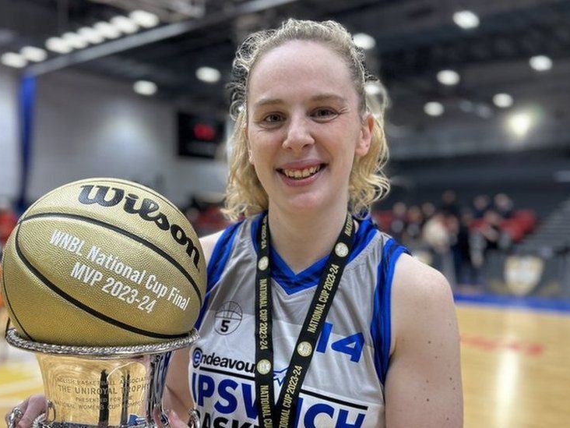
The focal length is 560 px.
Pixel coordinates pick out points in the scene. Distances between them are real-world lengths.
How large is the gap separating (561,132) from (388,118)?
555 centimetres

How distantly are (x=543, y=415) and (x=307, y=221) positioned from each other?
9.49 ft

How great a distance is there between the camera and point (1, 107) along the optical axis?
12.7 m

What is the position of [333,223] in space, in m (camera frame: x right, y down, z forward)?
(0.09, 0.02, 1.03)

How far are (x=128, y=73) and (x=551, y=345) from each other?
12.4m

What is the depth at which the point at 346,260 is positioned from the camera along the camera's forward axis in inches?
39.6

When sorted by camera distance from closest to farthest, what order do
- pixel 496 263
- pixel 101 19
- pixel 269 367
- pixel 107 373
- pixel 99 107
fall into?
pixel 107 373 → pixel 269 367 → pixel 496 263 → pixel 101 19 → pixel 99 107

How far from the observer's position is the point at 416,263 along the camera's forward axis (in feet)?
3.18

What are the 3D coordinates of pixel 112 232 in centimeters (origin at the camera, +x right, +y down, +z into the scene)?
(-26, 3, 82)

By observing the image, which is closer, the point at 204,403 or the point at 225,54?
the point at 204,403

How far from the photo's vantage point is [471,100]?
16357mm

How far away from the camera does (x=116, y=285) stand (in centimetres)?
78

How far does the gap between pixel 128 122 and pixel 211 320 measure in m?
15.4

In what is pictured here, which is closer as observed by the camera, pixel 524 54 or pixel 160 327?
pixel 160 327

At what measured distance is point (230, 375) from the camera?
98 centimetres

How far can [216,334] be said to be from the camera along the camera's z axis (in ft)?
3.37

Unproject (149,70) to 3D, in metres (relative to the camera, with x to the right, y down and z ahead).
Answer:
(-3.45, -3.63, 14.07)

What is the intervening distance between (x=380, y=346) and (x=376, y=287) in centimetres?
10

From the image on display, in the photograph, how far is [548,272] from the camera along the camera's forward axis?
7.84 m

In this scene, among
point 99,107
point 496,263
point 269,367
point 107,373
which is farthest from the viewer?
point 99,107

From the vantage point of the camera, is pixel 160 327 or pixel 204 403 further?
pixel 204 403

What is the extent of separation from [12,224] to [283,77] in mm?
10452

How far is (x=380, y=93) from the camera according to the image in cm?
148
